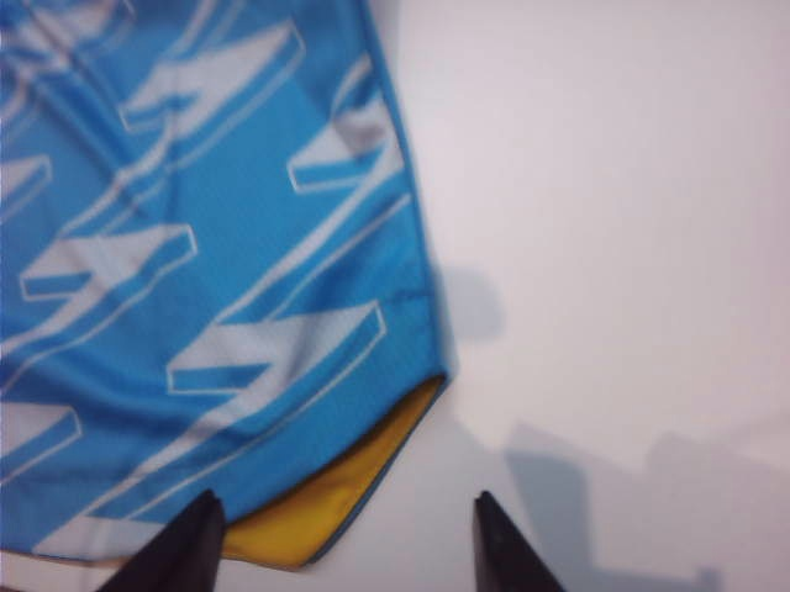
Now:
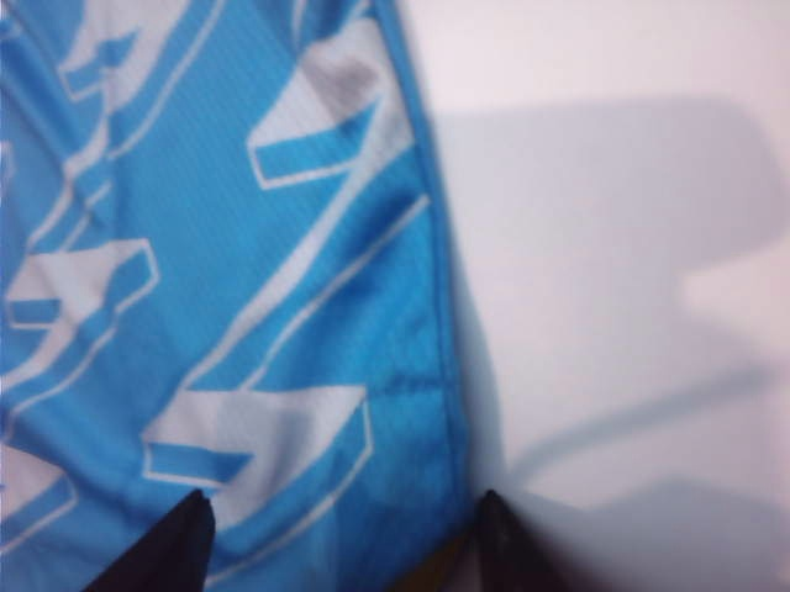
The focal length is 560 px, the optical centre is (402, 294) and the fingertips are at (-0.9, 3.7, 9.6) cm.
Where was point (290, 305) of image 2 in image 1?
[311, 262]
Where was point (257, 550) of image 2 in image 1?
[269, 428]
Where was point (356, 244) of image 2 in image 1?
[362, 224]
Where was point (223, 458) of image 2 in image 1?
[244, 370]
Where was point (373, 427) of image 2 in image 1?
[385, 319]
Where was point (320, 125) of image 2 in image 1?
[342, 157]
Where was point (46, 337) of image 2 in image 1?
[66, 303]
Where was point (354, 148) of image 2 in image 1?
[365, 171]
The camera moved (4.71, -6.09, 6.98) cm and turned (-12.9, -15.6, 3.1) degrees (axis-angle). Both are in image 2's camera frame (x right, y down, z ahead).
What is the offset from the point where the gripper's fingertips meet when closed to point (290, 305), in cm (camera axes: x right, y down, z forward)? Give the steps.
Match in image 1: (311, 262)
Lens distortion: small
Without the rotation = (311, 262) rotated by (12.9, 15.6, -3.1) degrees = (459, 133)
Parallax in y = 133 - 305 = -172 px
Pixels from centre = 133 - 294 = -161 px
Depth = (focal length * move down - pixels from centre * move ahead) / parallax = (560 * (-6.09) - (-161) * 6.98) / (-172) = (-3410.4 - (-1123.78)) / (-172) = -2286.62 / (-172) = 13.3 cm
Right of the camera = (x - centre x) * depth / focal length = (290 - 402) * 13.3 / 560 = -2.7 cm
Down from the camera = (y - centre y) * depth / focal length = (305 - 294) * 13.3 / 560 = 0.3 cm
From the fingertips = (right, down, depth) - fingertips = (-2.7, 0.3, 13.3) - (-0.9, 3.7, 9.6) = (-1.8, -3.4, 3.7) cm
Would closing now pinch that exact spot? no
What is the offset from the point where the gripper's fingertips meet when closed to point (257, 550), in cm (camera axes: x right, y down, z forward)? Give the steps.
Match in image 1: (269, 428)
Lens distortion: small
Without the rotation = (269, 428) rotated by (12.9, 15.6, -3.1) degrees = (430, 300)
Parallax in y = 300 - 550 = -250 px
Pixels from centre = 300 - 294 = 6 px
Depth = (focal length * move down - pixels from centre * move ahead) / parallax = (560 * (-6.09) - 6 * 6.98) / (-250) = (-3410.4 - 41.88) / (-250) = -3452.28 / (-250) = 13.8 cm
Right of the camera = (x - centre x) * depth / focal length = (257 - 402) * 13.8 / 560 = -3.6 cm
Down from the camera = (y - centre y) * depth / focal length = (550 - 294) * 13.8 / 560 = 6.3 cm
From the fingertips = (right, down, depth) - fingertips = (-3.6, 6.3, 13.8) - (-0.9, 3.7, 9.6) = (-2.7, 2.6, 4.2) cm
Would closing now pinch that exact spot? no
